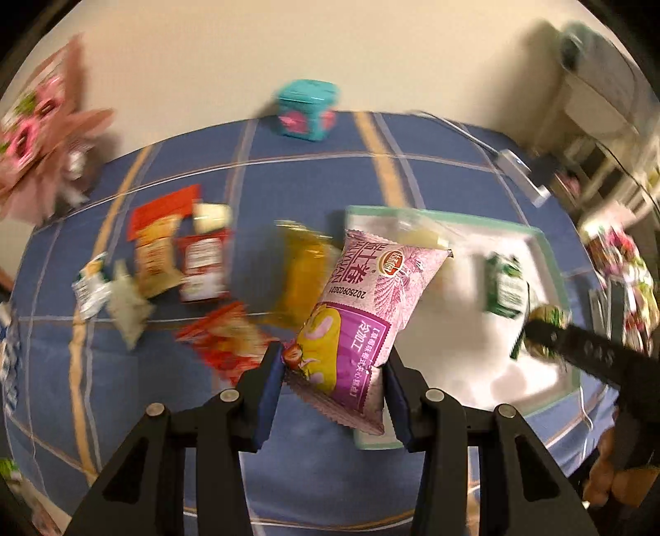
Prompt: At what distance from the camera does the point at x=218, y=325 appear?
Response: 7.3 inches

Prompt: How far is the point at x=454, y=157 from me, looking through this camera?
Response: 14.0 inches

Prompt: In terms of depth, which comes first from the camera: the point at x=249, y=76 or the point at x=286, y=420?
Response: the point at x=286, y=420

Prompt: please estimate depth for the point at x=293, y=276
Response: 8.3 inches

